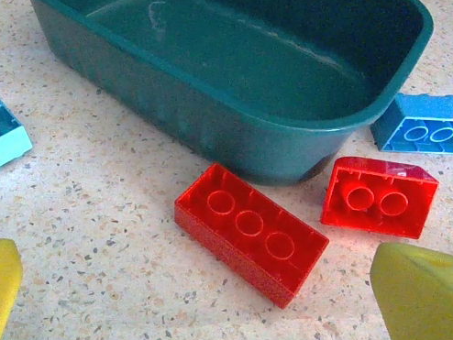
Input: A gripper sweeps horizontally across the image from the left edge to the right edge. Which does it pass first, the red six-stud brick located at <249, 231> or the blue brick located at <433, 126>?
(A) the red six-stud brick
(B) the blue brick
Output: A
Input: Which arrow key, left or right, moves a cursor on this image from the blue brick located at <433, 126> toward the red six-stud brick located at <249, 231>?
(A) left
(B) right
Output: A
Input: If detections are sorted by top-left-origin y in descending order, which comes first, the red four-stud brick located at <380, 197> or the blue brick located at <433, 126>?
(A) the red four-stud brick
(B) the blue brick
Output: A
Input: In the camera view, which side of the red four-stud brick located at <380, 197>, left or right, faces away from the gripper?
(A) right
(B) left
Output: A
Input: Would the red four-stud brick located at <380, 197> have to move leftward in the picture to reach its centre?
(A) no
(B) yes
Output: B
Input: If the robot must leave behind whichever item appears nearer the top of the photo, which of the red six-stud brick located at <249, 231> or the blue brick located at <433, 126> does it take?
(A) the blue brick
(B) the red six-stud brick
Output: B
